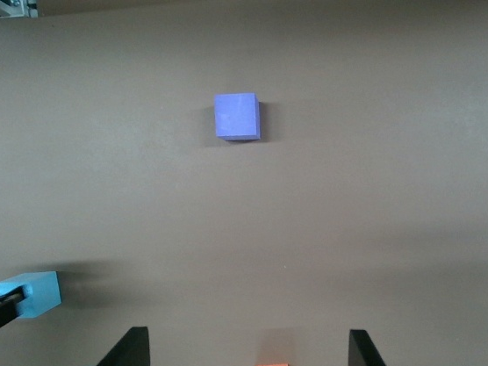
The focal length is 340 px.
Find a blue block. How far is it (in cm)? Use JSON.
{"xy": [238, 118], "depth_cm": 49.4}
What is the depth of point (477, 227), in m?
0.554
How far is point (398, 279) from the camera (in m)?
0.570
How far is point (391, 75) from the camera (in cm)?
53.3
